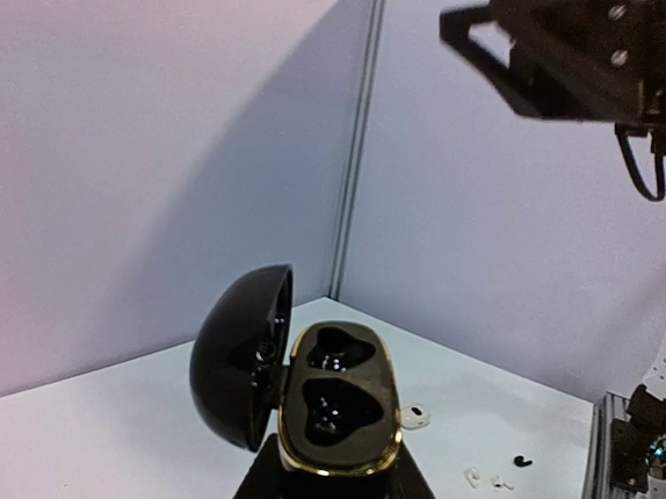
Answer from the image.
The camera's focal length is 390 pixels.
- measured depth of the open charging case located at (342,420): 3 inches.
- true distance the open charging case located at (342,420) to the spot at pixel (168,355): 26 inches.
- distance from the spot at pixel (244,115) to the spot at pixel (195,257): 11 inches.
- camera-nearest of the spot at pixel (187,337) and the spot at pixel (62,317): The spot at pixel (62,317).
- viewer distance to the spot at pixel (195,257): 27 inches.
- the spot at pixel (512,210) distance from viewpoint: 31 inches.
